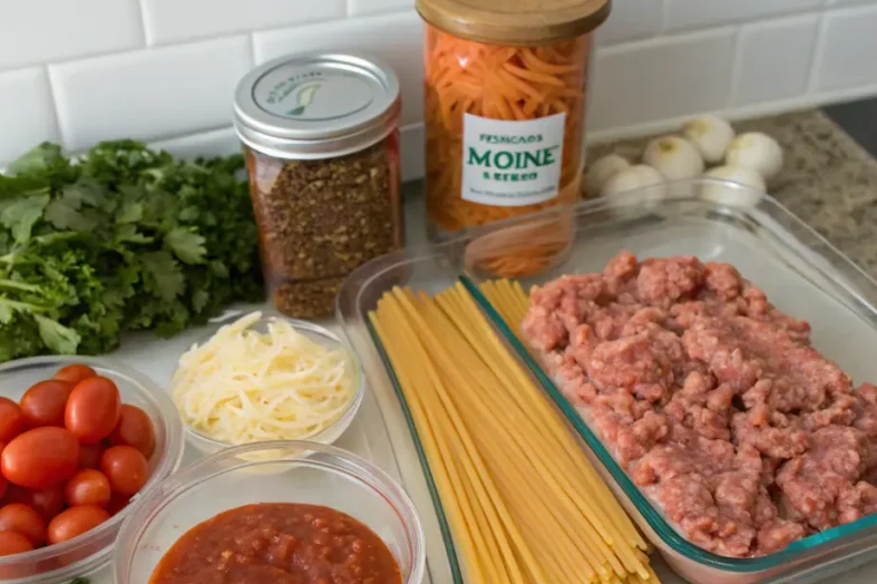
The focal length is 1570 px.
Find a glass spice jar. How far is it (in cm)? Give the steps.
Position in the image: (321, 172)
Edge pixels: (319, 315), (325, 52)
Size in the image = √((325 − 319)² + (315 − 52)²) = 263 px
Physical size ≈ 13.8 cm
Distance = focal length × physical size ÷ size in the image = 1570 × 13.8 ÷ 263 = 82.4 cm
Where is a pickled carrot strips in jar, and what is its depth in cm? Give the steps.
Position in the image: (523, 119)
Edge pixels: (470, 224), (528, 46)
Size in the image = √((528 − 470)² + (224 − 46)²) = 187 px
Physical size ≈ 9.9 cm
Distance = focal length × physical size ÷ size in the image = 1570 × 9.9 ÷ 187 = 83.1 cm
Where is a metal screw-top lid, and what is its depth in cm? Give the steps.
Position in the image: (317, 106)
Edge pixels: (233, 115), (398, 96)
Size in the image = √((398 − 233)² + (115 − 96)²) = 166 px
Physical size ≈ 8.6 cm
Distance = focal length × physical size ÷ size in the image = 1570 × 8.6 ÷ 166 = 81.3 cm
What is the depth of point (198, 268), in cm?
85.5
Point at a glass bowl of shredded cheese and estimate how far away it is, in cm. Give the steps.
Position in the image: (265, 382)
Edge pixels: (169, 390), (361, 376)
Size in the image = √((361 − 169)² + (390 − 376)²) = 193 px
Physical size ≈ 9.7 cm
Distance = focal length × physical size ÷ size in the image = 1570 × 9.7 ÷ 193 = 78.9 cm
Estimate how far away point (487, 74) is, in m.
0.808
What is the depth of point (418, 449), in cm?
76.1
